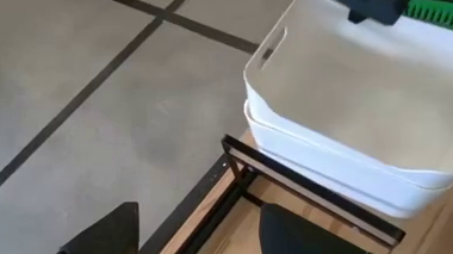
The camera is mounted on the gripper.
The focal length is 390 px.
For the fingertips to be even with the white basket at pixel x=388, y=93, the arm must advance 11.9 in.
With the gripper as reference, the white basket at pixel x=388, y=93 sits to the right.
